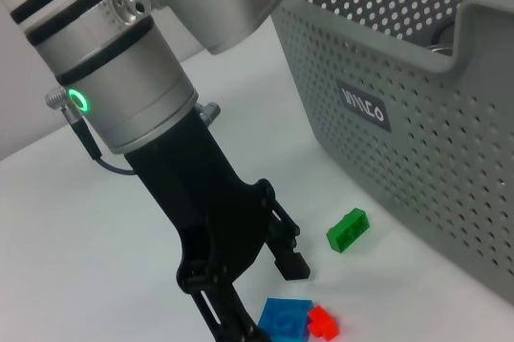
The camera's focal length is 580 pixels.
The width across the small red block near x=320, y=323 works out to 0.9in.
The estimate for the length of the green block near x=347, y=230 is 1.4in.
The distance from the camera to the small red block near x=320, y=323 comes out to 14.0in.
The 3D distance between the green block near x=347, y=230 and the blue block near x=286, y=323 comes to 3.4in.
